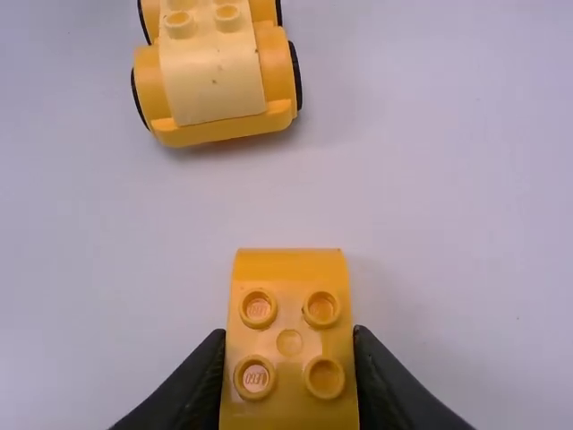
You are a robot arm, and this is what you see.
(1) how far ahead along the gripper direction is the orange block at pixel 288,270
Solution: 0.3 inches
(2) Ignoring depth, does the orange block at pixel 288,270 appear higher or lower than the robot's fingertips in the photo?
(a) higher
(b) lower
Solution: a
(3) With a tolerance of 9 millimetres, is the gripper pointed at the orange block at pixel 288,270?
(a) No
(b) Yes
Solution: a
